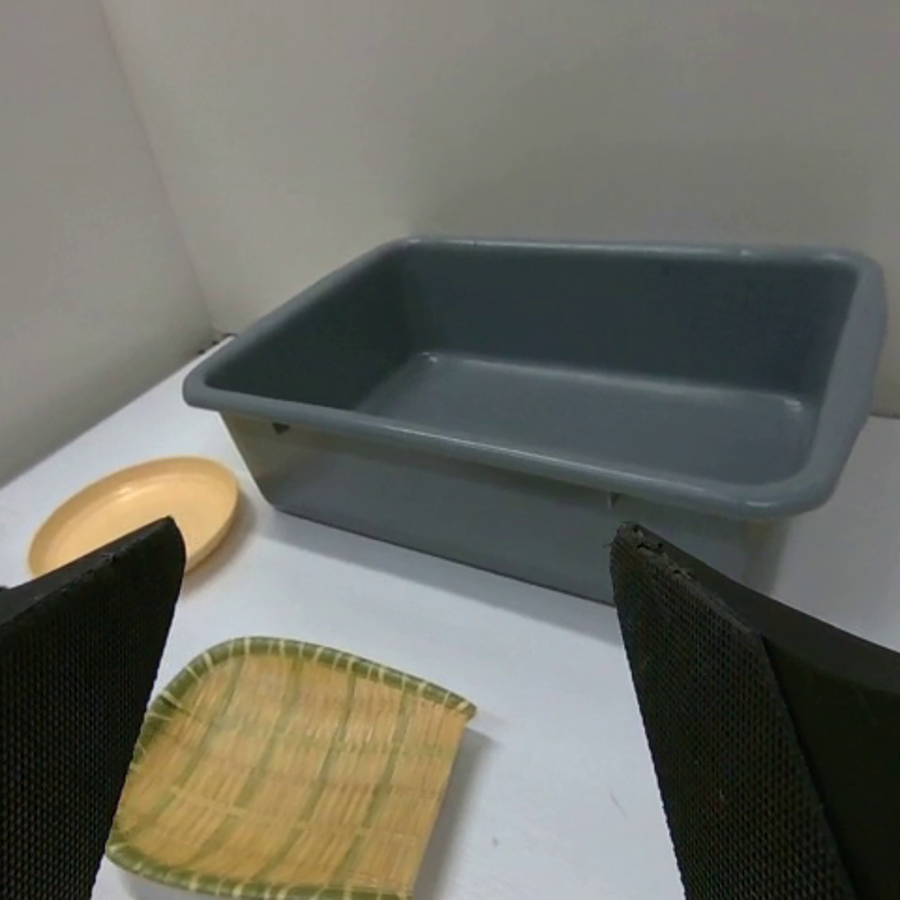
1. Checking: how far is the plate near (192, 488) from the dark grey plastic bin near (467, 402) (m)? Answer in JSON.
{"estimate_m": 0.301}
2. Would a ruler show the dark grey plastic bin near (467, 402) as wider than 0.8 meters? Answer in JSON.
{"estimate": false}
